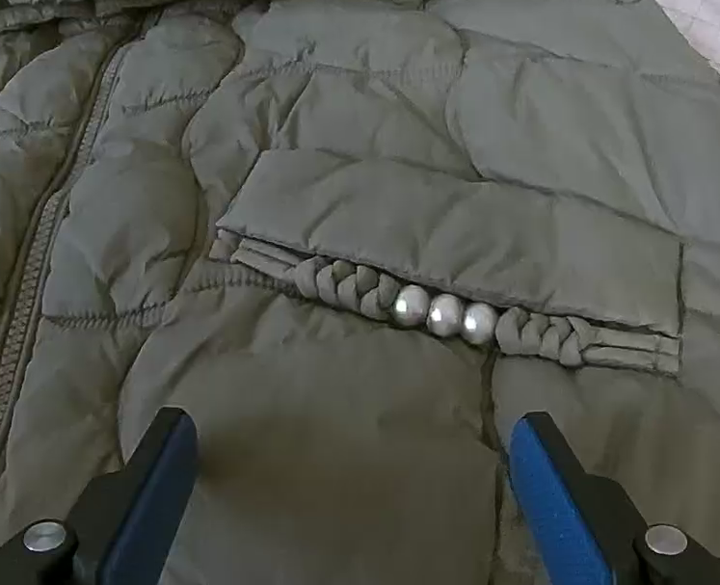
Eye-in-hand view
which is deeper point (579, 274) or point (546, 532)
Point (579, 274).
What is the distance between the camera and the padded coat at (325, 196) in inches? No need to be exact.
7 inches.
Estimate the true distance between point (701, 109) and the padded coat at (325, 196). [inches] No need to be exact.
6 inches.
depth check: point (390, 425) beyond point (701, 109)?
No.
